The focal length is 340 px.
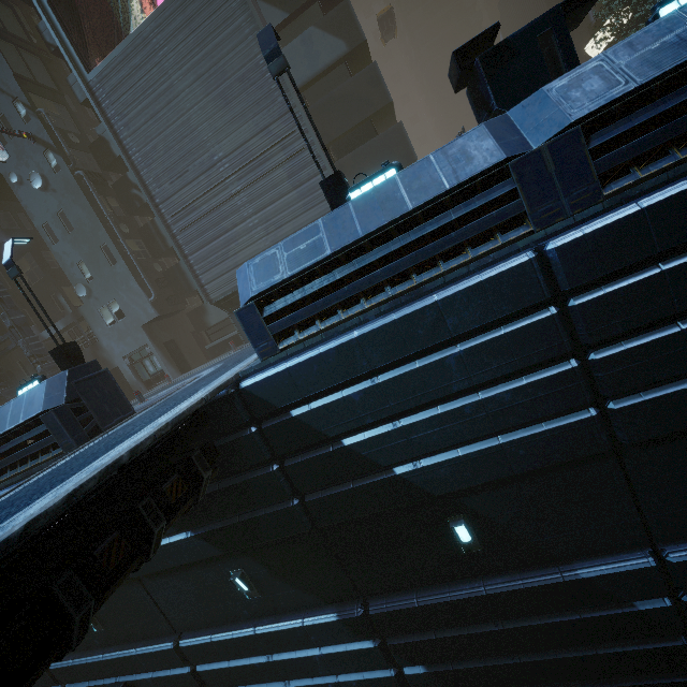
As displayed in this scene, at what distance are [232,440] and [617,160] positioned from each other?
27.1 feet

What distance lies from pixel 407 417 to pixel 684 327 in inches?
172

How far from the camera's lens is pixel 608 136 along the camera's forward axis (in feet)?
16.4

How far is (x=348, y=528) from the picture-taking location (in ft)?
24.9

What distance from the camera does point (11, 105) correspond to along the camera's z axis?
1980 cm

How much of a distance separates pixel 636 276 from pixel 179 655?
14198 mm

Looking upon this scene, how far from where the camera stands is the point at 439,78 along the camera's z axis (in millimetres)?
67500

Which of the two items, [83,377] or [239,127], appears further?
[239,127]

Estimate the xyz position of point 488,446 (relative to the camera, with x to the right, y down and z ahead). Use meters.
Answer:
(2.62, 1.84, 6.18)

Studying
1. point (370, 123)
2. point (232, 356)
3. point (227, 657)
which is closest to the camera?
point (227, 657)

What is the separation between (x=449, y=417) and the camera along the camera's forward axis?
243 inches

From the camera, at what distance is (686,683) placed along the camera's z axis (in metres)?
6.67

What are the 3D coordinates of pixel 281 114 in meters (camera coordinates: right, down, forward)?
(-2.81, -10.42, 15.62)

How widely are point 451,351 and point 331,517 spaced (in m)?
4.41

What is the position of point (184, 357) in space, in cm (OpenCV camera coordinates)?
(-1138, 103, 2453)

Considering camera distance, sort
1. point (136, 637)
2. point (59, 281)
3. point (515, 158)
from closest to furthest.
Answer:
point (515, 158), point (136, 637), point (59, 281)

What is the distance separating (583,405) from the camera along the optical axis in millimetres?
5680

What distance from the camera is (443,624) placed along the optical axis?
295 inches

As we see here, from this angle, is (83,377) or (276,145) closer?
(83,377)

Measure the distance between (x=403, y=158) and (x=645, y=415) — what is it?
16.4 metres

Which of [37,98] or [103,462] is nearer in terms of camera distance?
[103,462]

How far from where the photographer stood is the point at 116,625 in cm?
1038

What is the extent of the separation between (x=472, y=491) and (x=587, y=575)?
258 cm
